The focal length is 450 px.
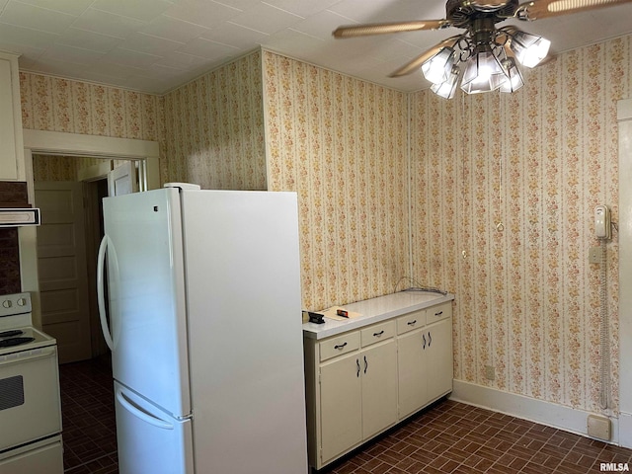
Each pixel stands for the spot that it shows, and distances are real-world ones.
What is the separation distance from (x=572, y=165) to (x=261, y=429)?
2630 mm

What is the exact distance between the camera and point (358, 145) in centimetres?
353

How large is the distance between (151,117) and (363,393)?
106 inches

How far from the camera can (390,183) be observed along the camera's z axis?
383cm

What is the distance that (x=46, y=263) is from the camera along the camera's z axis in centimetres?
482

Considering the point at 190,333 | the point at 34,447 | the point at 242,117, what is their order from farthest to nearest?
the point at 242,117
the point at 34,447
the point at 190,333

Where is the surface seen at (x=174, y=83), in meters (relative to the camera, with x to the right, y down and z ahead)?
(-1.08, -1.17, 3.43)

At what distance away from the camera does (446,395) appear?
3781 millimetres

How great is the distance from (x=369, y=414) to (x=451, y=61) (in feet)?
7.28

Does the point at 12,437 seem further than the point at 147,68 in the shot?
No

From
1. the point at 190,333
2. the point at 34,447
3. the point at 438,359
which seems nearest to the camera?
the point at 190,333

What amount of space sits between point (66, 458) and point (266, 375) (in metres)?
1.78

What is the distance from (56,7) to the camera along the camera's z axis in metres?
2.18

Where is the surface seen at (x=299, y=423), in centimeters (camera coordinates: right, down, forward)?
(-9, 104, 251)

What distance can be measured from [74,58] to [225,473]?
103 inches

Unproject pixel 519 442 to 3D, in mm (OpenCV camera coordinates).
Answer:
(1369, 1383, 3025)

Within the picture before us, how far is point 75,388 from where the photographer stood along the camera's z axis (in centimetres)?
424

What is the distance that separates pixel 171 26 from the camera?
2.43 metres

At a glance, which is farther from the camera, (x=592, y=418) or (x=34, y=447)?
(x=592, y=418)

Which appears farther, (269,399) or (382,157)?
(382,157)

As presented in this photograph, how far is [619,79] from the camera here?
2875 mm

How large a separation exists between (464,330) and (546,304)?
27.6 inches

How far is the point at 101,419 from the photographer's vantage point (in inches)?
142
